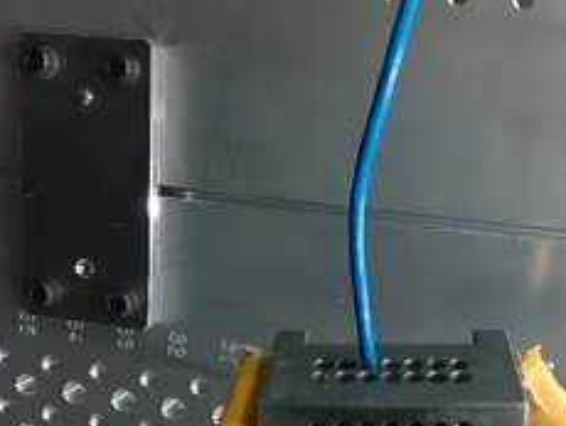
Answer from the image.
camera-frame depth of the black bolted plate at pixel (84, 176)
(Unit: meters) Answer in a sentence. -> The estimated depth of the black bolted plate at pixel (84, 176) from the camera is 0.259 m.
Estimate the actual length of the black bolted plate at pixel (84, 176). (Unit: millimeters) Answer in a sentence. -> Measured along its longest side, the black bolted plate at pixel (84, 176) is about 98 mm.
